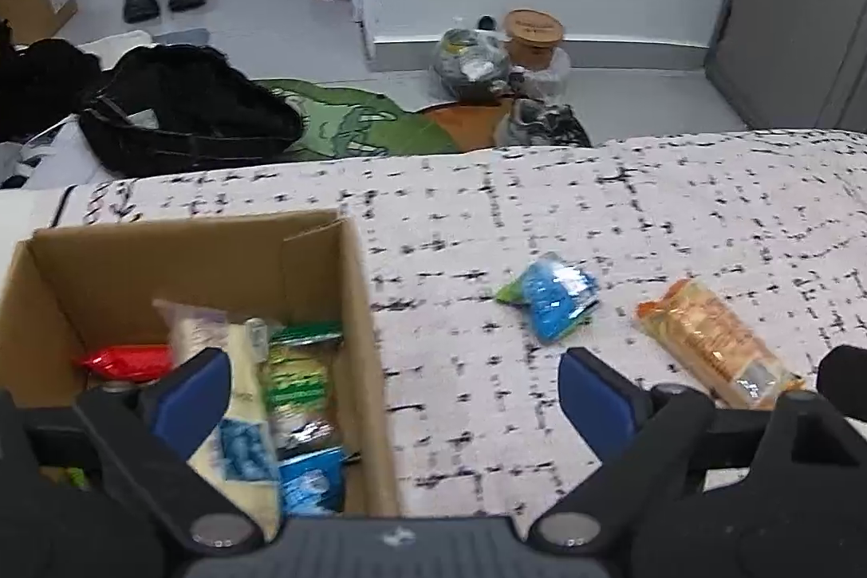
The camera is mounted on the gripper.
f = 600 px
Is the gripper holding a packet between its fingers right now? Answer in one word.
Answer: No
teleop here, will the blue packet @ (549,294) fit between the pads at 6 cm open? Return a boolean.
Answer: true
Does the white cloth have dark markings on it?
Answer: Yes, the white cloth is covered in a pattern of dark, broken lines.
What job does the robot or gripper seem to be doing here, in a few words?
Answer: Packing packets into a box, or unpacking them
